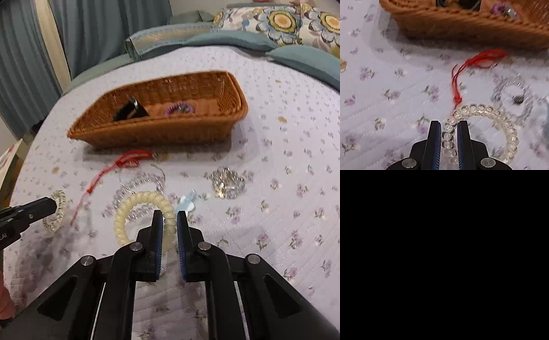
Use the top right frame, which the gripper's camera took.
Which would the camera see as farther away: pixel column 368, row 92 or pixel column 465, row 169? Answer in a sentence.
Of pixel column 368, row 92 and pixel column 465, row 169, the one farther from the camera is pixel column 368, row 92.
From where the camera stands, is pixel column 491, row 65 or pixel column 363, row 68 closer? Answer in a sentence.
Looking at pixel column 491, row 65 and pixel column 363, row 68, the camera sits closer to pixel column 363, row 68.
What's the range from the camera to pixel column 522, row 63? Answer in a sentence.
Pixel column 522, row 63 has a depth from the camera of 25.5 cm.
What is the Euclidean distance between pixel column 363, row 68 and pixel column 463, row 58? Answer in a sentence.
In the real scene, pixel column 363, row 68 and pixel column 463, row 58 are separated by 11.9 cm, point to point.
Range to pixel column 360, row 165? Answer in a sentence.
The photo places pixel column 360, row 165 at a depth of 12.7 cm.
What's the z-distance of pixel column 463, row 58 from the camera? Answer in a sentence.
In camera coordinates, pixel column 463, row 58 has a depth of 23.0 cm.
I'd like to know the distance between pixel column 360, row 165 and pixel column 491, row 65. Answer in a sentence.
In the real scene, pixel column 360, row 165 and pixel column 491, row 65 are separated by 18.8 cm, point to point.
